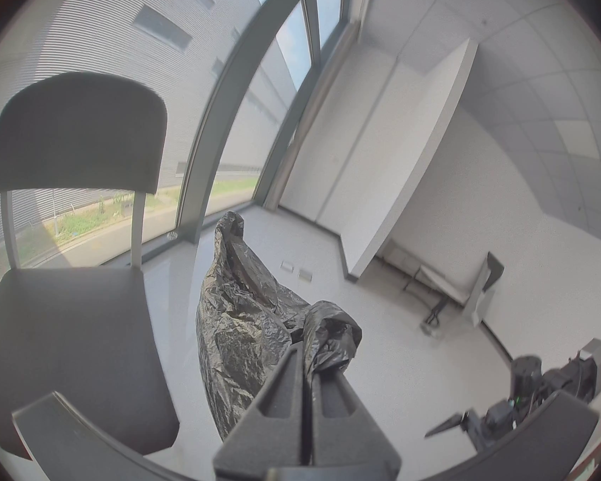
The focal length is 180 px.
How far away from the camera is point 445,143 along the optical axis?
209.4cm

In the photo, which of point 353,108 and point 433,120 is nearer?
point 433,120

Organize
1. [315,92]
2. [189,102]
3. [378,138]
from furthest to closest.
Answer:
[378,138]
[315,92]
[189,102]

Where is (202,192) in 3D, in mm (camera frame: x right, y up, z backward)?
(-609, 303, -1042)

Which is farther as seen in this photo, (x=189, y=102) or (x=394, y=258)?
(x=394, y=258)

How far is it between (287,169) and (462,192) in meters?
2.727

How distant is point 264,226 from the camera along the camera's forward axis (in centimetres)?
206.8

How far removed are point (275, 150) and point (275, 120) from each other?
44.3cm

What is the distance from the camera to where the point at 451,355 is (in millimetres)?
1300

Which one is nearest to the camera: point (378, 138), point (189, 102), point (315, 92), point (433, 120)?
point (189, 102)

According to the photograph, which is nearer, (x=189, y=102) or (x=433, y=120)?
(x=189, y=102)

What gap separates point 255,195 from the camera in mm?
2550

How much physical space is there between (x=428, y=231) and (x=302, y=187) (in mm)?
2085

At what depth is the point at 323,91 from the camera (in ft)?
6.408

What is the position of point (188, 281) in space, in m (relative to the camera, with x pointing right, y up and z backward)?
(-0.621, -0.220, -0.900)

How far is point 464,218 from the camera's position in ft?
7.666

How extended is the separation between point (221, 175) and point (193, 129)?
1.927 feet

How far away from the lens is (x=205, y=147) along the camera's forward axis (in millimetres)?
943

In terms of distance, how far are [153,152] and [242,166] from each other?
1660 millimetres

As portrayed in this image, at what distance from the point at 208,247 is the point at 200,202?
13.81 inches

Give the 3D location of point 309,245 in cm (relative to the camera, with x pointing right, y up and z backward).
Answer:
(11.0, -6.0, -215.2)

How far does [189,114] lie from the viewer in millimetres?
788

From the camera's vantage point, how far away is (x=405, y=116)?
6.992 feet
